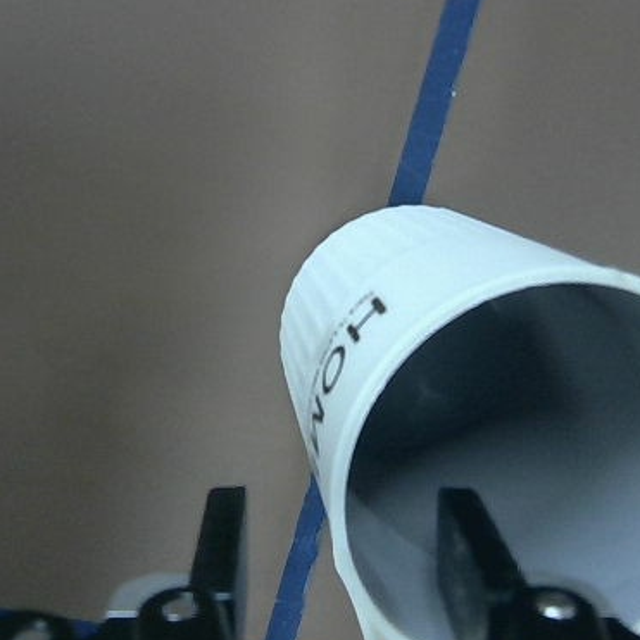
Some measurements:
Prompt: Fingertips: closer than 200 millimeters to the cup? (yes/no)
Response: Yes.

